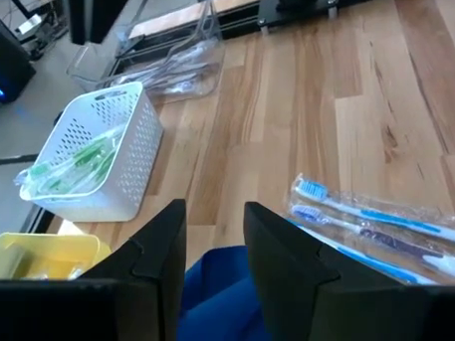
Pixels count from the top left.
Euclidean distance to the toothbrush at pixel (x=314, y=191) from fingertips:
0.25 metres.
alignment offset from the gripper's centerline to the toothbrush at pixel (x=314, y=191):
Right 0.12 metres / down 0.08 metres.
